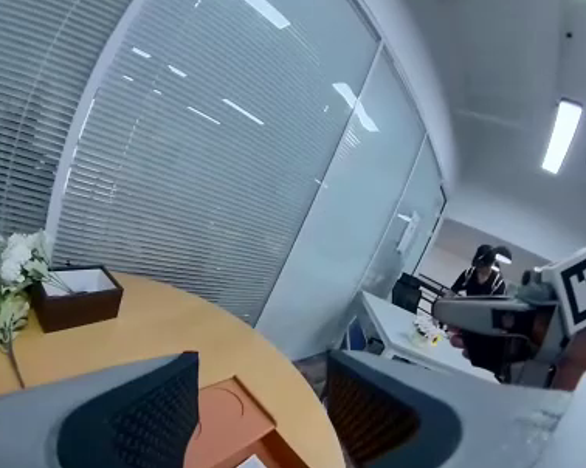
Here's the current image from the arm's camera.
Input: Tell me the distance from the camera to point column 244, row 157. (in mm) No need to be exact.
Output: 933
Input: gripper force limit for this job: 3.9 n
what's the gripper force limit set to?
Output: 3.9 n
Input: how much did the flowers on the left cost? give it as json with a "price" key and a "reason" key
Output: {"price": null, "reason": "can't tell a price from the photo"}
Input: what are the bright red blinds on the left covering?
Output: the blinds aren't red, they're grey, and they cover glass panels
Input: Compute the depth of the box near column 231, row 422 in camera coordinates. (in mm) No need to be exact.
Output: 344
Input: In this image, is point column 284, row 186 over 600 mm away from the camera? Return a boolean.
Output: True
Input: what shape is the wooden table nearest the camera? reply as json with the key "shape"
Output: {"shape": "round"}
